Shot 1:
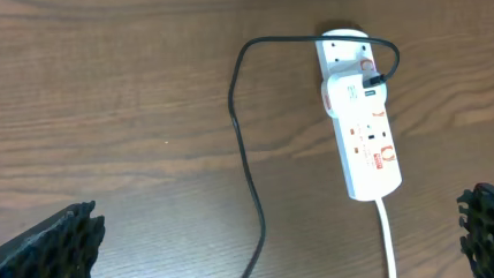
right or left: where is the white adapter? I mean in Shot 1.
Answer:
right
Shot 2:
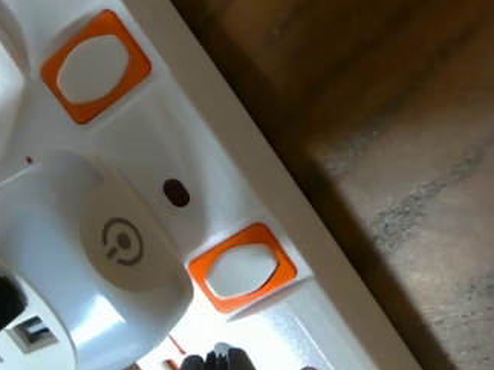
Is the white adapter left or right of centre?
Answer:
left
